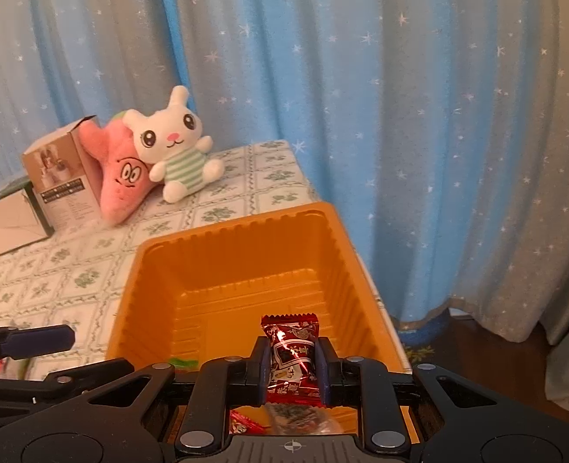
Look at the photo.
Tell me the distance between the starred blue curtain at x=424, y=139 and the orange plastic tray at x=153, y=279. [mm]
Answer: 622 mm
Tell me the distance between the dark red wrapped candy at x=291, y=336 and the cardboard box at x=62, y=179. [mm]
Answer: 578 mm
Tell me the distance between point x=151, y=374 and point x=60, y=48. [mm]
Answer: 976 mm
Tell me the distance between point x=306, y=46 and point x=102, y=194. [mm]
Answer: 505 mm
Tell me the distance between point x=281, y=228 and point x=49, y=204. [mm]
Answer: 502 mm
